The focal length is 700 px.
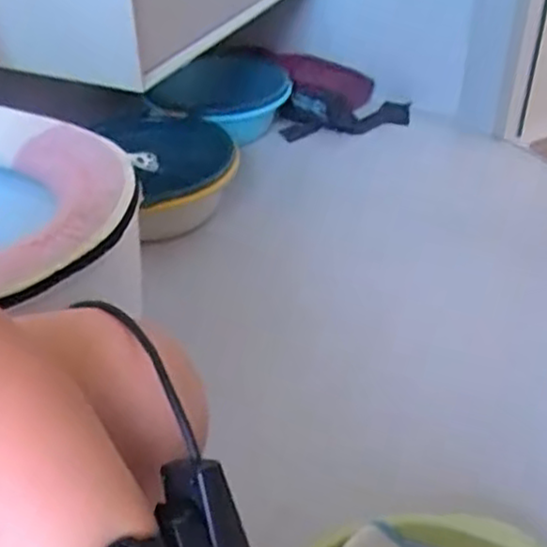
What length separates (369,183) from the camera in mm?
1617

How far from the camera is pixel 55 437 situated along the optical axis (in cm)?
29.3

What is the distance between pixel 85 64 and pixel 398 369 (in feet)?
2.826

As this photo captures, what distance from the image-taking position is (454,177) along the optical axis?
1557mm

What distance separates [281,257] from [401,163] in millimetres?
369

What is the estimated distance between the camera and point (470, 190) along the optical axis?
1.524 metres

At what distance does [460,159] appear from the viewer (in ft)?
5.199

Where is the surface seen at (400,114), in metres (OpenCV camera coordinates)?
(0.321, -0.407, 1.761)

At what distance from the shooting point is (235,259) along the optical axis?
155.6 centimetres

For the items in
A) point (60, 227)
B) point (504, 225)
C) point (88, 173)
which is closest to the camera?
point (60, 227)

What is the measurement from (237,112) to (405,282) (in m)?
0.524

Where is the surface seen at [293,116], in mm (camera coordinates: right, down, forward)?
(49, -394, 1718)

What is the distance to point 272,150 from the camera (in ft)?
5.562

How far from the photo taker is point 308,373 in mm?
1513

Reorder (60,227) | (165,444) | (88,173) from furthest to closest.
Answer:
(88,173) → (60,227) → (165,444)

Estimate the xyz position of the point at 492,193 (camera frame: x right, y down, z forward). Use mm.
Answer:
(462, -173, 1488)

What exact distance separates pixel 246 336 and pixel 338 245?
28.4cm

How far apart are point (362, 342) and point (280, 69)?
0.685 meters

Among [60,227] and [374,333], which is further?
[374,333]

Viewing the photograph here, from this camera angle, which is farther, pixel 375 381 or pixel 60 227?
pixel 375 381

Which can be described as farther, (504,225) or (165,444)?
(504,225)

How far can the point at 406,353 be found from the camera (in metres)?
1.464

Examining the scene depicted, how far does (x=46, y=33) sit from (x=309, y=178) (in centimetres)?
70.9
